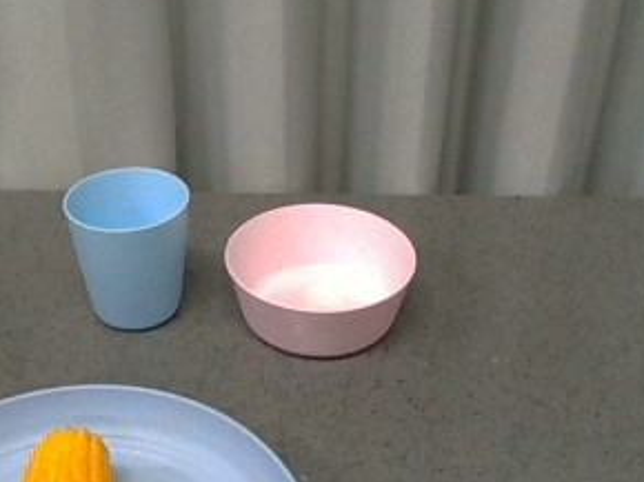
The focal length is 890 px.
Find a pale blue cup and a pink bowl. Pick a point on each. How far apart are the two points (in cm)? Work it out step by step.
Pale blue cup: pixel (145, 245), depth ~ 52.3 cm
Pink bowl: pixel (323, 269), depth ~ 61.3 cm
Difference across the image ~ 11.4 cm
Depth difference = 61.3 - 52.3 = 9.0 cm
Straight-line distance = sqrt(difference across the image**2 + depth difference**2) = sqrt(11.4**2 + 9.0**2) = 14.5 cm
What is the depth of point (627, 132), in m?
0.711
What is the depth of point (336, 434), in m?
0.483
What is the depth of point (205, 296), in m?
0.597
